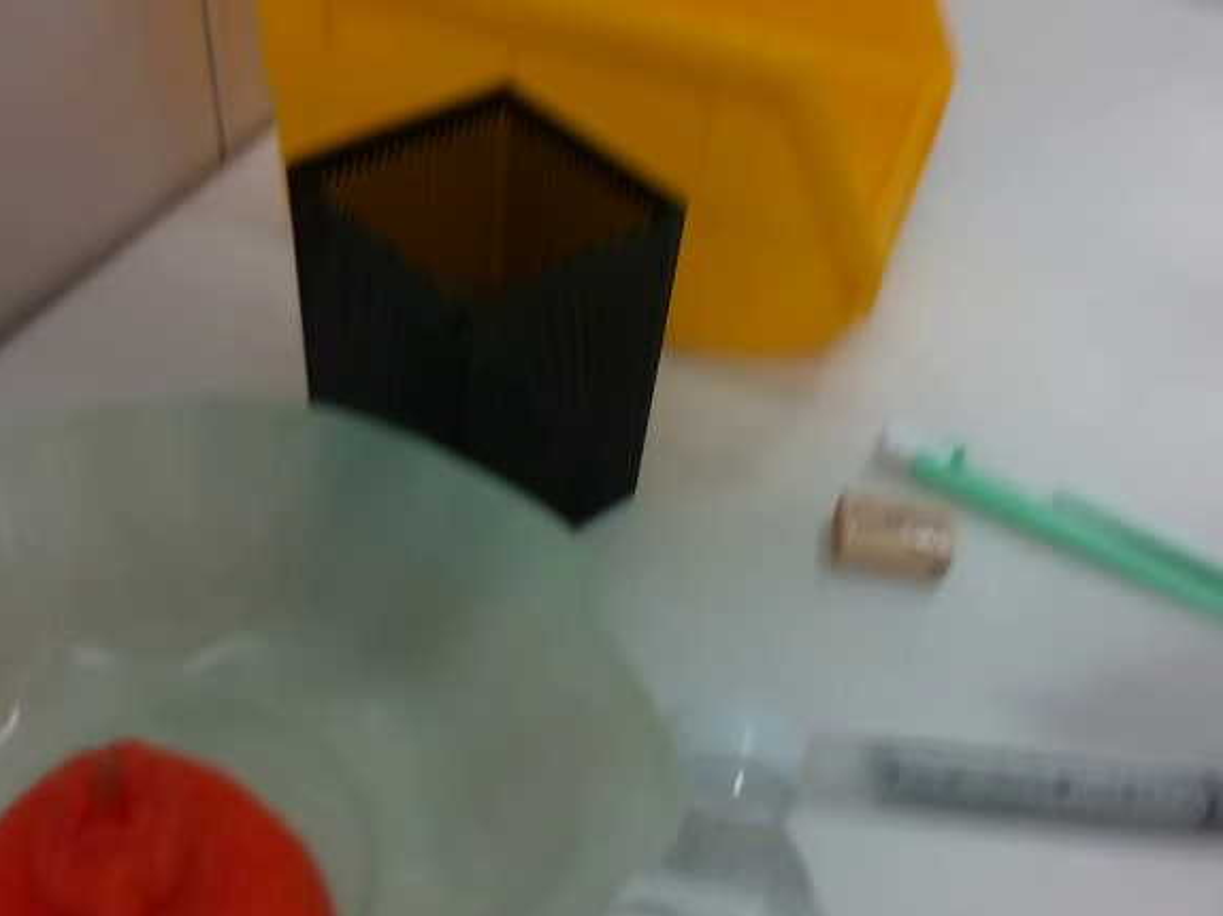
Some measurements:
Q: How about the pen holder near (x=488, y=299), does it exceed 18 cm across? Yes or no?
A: no
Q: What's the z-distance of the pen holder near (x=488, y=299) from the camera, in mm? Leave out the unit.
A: 290
